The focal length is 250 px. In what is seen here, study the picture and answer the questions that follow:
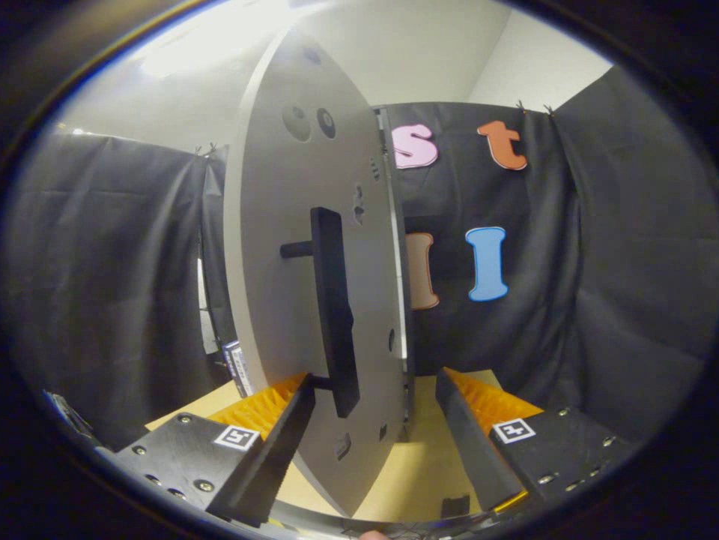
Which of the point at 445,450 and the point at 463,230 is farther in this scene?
the point at 463,230

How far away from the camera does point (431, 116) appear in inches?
29.59

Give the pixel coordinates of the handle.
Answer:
(335, 307)

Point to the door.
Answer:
(274, 244)

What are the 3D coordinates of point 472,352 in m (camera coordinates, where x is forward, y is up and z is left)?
(0.804, -0.355, -0.420)

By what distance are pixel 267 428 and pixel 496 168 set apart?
974mm

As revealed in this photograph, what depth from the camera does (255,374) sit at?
12.1cm

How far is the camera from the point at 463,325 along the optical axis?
80.0 cm

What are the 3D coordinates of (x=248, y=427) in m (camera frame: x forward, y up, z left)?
(0.078, -0.078, 0.051)

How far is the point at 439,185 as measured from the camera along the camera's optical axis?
2.535 feet

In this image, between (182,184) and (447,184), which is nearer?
(447,184)

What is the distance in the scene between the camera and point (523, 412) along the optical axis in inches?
3.03

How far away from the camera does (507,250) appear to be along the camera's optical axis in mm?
742

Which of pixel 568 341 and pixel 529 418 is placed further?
pixel 568 341

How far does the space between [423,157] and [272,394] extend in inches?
35.05

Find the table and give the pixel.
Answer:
(413, 472)

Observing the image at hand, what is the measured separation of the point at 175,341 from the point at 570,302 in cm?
166.5

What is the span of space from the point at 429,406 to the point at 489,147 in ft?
3.465

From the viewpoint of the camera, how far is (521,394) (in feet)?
2.532

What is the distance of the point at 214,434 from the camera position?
6.1cm
